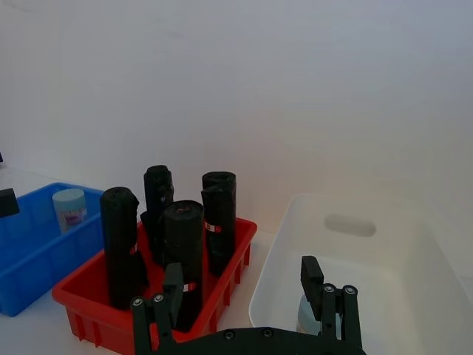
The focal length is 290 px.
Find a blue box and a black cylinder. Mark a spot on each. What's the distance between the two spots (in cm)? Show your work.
Blue box: pixel (38, 255), depth ≈ 37.7 cm
Black cylinder: pixel (219, 192), depth ≈ 38.9 cm
Offset across the image ≈ 24.9 cm
Depth offset = 38.9 - 37.7 = 1.2 cm
Straight-line distance = sqrt(offset across the image^2 + depth offset^2) = sqrt(24.9^2 + 1.2^2) = 24.9 cm
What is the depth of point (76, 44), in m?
0.590
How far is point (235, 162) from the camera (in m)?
0.555
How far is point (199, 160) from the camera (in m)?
0.583
